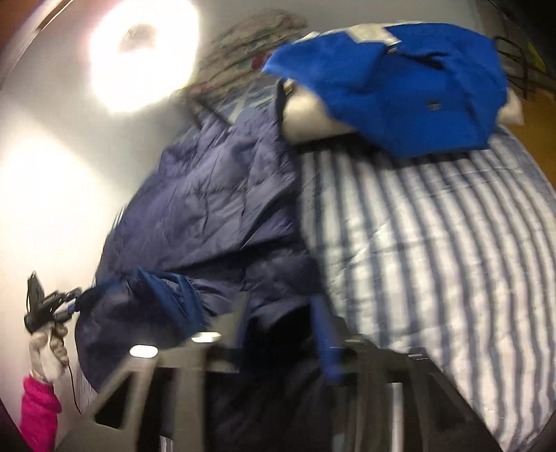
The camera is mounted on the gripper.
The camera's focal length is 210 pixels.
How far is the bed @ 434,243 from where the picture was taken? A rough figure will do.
The bed @ 434,243 sits about 13 centimeters away.
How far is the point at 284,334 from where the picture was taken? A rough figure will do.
The point at 284,334 sits about 12 centimeters away.
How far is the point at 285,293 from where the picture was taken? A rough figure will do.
The point at 285,293 sits about 15 centimeters away.
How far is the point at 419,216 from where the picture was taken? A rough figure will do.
The point at 419,216 sits about 15 centimeters away.
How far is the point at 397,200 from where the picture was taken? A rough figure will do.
The point at 397,200 sits about 16 centimeters away.
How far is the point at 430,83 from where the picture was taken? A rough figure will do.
The point at 430,83 sits about 13 centimeters away.
